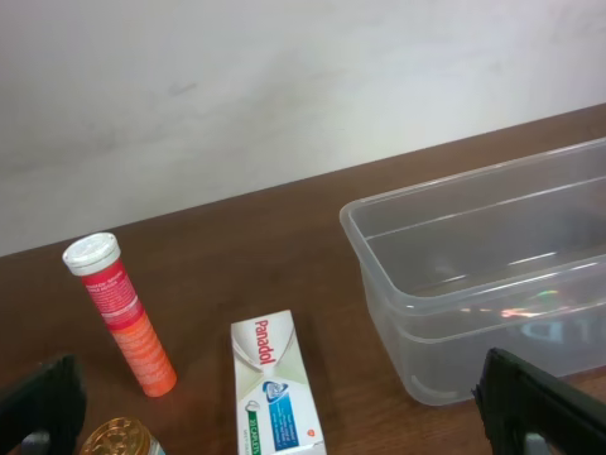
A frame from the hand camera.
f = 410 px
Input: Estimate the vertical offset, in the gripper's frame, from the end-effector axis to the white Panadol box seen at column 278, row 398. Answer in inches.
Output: 6 in down
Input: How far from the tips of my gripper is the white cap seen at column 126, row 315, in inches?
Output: approximately 8 in
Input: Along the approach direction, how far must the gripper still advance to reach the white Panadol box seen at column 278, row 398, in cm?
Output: approximately 12 cm
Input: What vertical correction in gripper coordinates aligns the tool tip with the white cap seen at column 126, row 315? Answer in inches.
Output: 4 in down
